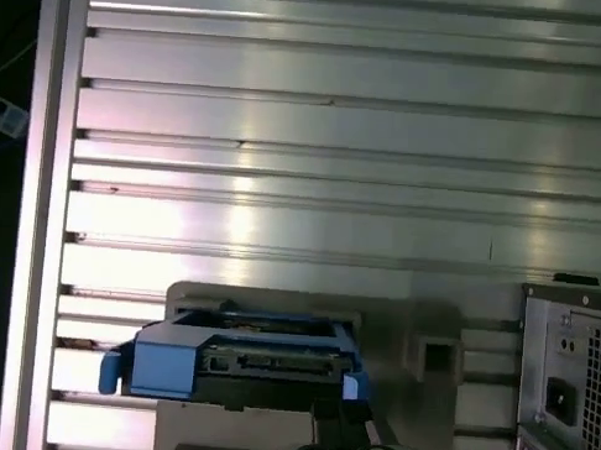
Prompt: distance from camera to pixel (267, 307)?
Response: roughly 365 millimetres

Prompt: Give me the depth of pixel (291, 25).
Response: roughly 382 millimetres

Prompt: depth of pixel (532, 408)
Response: roughly 345 millimetres

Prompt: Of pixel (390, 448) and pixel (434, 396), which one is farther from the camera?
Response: pixel (434, 396)

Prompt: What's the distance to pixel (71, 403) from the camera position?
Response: roughly 368 millimetres

